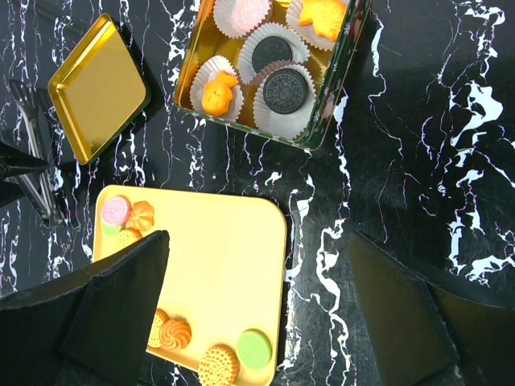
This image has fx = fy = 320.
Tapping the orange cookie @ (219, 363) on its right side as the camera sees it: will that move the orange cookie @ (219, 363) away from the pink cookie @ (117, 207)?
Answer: No.
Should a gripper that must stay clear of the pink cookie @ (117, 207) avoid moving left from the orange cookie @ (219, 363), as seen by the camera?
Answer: Yes.
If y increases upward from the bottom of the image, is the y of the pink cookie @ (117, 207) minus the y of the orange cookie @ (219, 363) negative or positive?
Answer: Positive.
